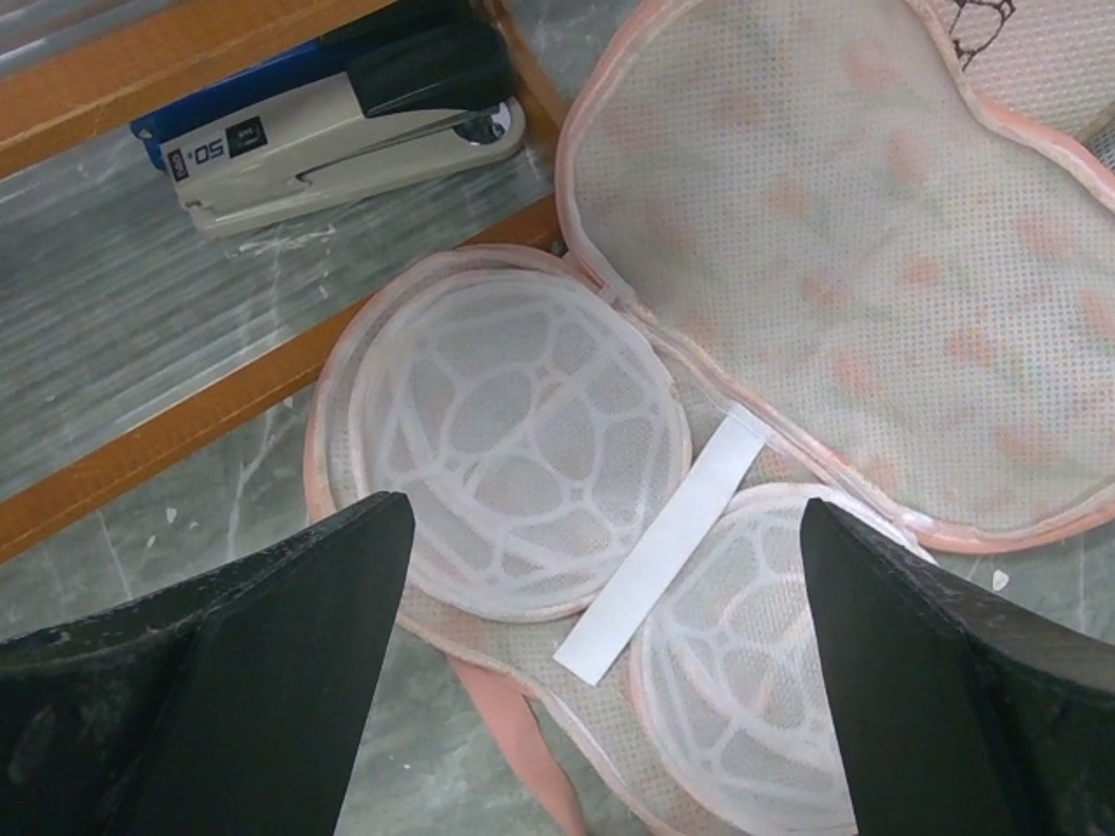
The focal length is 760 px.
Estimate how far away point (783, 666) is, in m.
0.35
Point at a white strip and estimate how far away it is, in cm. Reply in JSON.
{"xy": [662, 554], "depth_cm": 33.3}
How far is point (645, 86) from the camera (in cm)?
31.6
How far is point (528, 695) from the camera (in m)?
0.33
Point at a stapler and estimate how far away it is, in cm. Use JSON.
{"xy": [344, 122], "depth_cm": 29.9}
